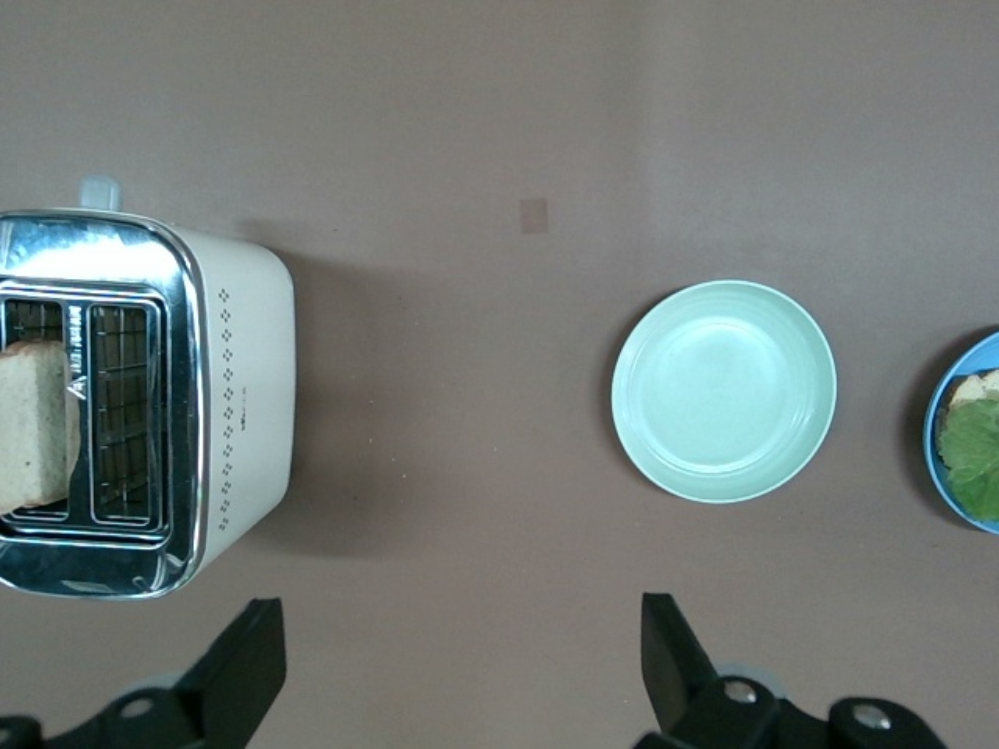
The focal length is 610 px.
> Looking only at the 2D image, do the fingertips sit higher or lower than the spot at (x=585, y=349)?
lower
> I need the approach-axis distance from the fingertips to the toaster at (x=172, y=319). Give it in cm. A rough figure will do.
roughly 21 centimeters
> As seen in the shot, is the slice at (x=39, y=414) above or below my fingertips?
above
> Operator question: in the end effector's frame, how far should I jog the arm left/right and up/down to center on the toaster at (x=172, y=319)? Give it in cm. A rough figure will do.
left 19 centimeters, up 8 centimeters
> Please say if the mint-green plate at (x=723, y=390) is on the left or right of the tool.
right
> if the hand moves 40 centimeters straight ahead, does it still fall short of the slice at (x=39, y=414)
nope
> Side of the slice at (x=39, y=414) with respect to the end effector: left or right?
left
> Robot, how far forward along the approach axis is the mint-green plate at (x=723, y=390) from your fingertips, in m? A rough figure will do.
roughly 0.39 meters
